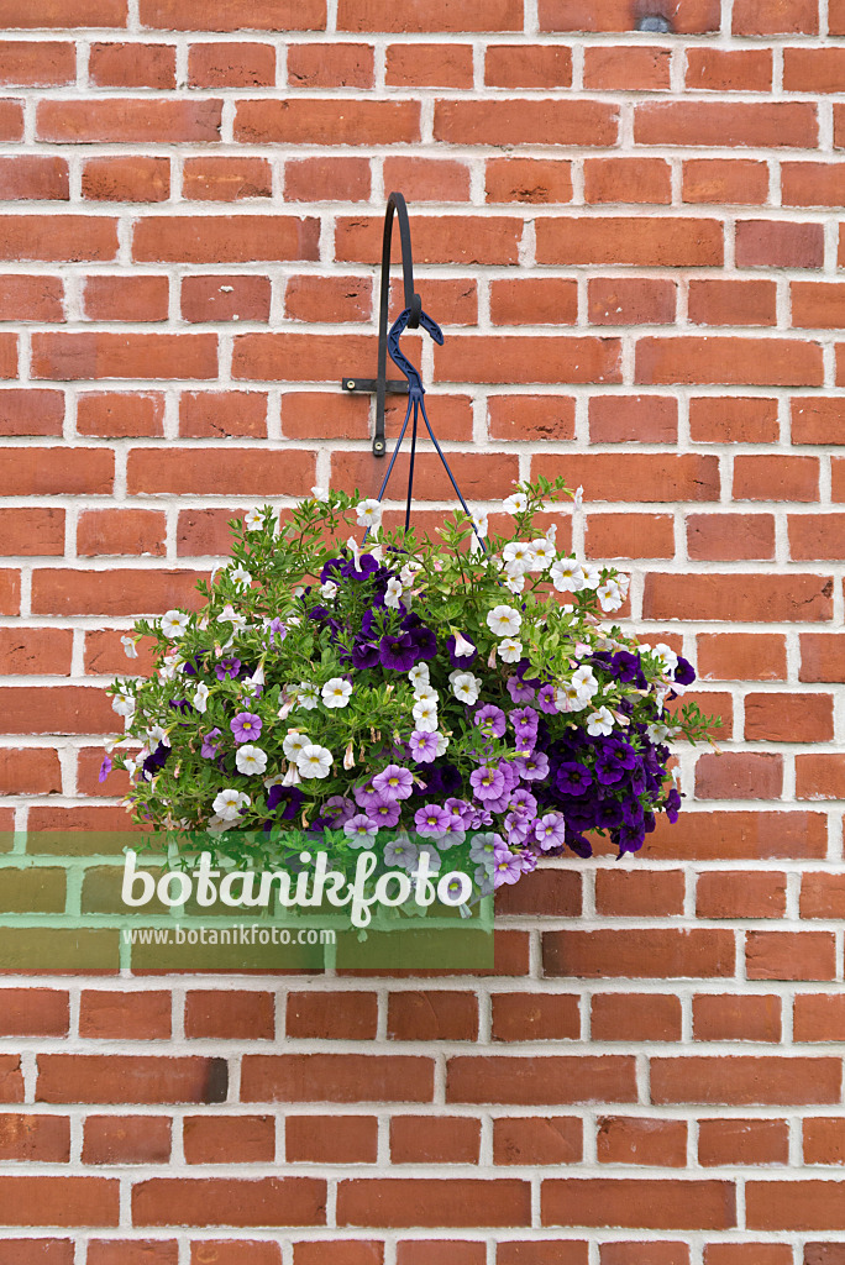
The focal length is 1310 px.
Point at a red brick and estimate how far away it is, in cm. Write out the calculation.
Pixel: (227, 1201)
Opposite edges: (132, 1201), (324, 1201)
Span in the image = 324 - 132 = 192 px
Actual span ≈ 23.4 cm
Distance from the camera = focal length × actual span / span in the image = 1310 × 23.4 / 192 = 159.7 cm
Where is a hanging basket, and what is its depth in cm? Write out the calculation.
Pixel: (402, 685)
Opposite edges: (113, 689), (689, 680)
Span in the image = √((689 - 113)² + (689 - 680)²) = 576 px
Actual span ≈ 58.7 cm
Distance from the camera = focal length × actual span / span in the image = 1310 × 58.7 / 576 = 133.5 cm
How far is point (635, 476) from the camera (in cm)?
166.7
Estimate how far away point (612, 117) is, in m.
1.67
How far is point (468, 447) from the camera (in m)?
1.66
